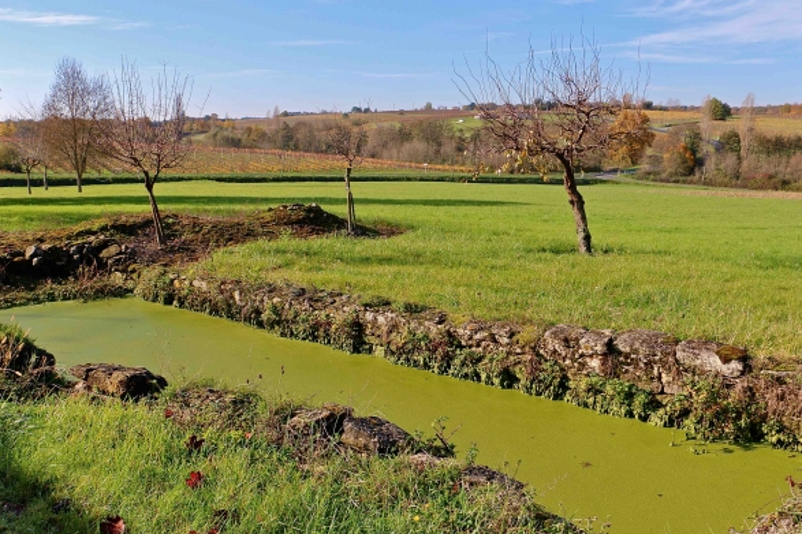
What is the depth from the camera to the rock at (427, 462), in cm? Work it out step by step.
Edges: (409, 463), (442, 459)
Real size parallel to the image plane ≈ 23.3 cm
Size in the image = √((442 - 409)² + (463 - 459)²) = 33 px
Focal length ≈ 650 px
Depth = focal length · real size / size in the image = 650 · 23.3 / 33 = 458.9 cm
